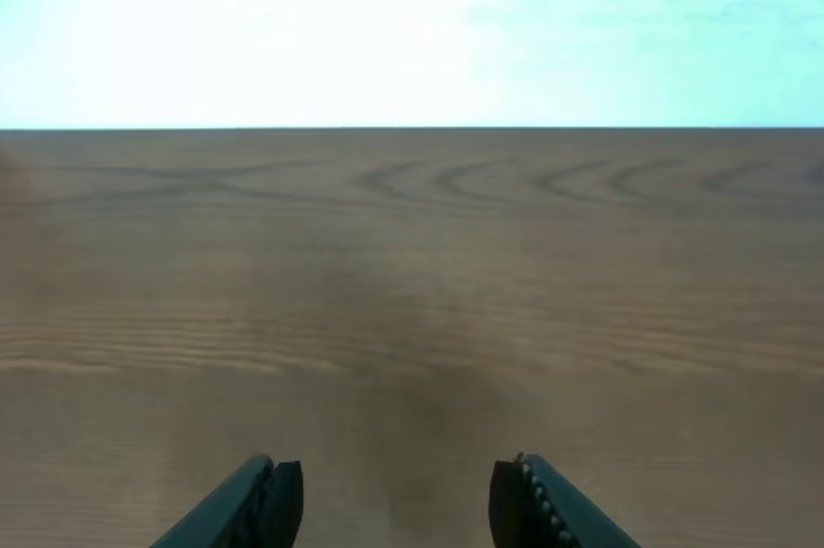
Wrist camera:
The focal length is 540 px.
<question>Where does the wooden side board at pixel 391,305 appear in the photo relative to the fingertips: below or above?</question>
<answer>Above.</answer>
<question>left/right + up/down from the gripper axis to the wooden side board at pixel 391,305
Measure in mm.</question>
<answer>7 mm to the left, then 169 mm down.</answer>
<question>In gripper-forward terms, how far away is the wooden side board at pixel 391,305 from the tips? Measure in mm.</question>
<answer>Approximately 403 mm.</answer>
